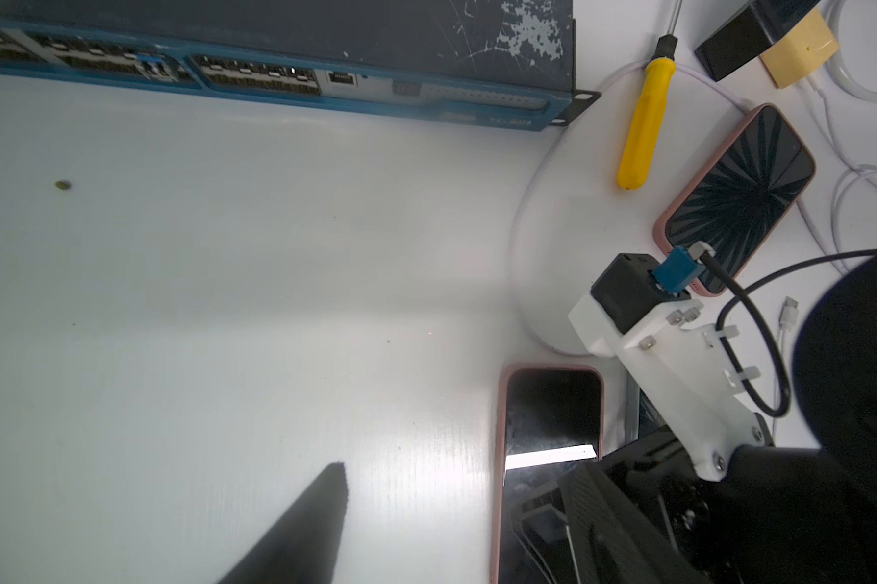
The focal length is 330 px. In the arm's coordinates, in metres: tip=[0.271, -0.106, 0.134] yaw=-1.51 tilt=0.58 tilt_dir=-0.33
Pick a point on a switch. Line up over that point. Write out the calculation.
Switch: at (509, 120)
Going straight down, the gripper lands at: (412, 383)
Gap right in the image ≈ 0.063 m
Gap up in the image ≈ 0.163 m
Image right, in the arm's axes = (cos(yaw), sin(yaw)) = (cos(-1.51), sin(-1.51)) = (0.061, -0.998)
Image up, in the arm's axes = (-sin(yaw), cos(yaw)) = (0.998, 0.061)
Move = gap right × image right + gap up × image up = 0.063 × (0.061, -0.998) + 0.163 × (0.998, 0.061) = (0.167, -0.053) m
Goal = tip + move = (0.271, -0.106) + (0.167, -0.053) = (0.438, -0.159) m
Distance to move = √(0.167² + (-0.053)²) = 0.175 m
Already lined up (within 0.02 m)? 0.175 ≥ 0.02, so no
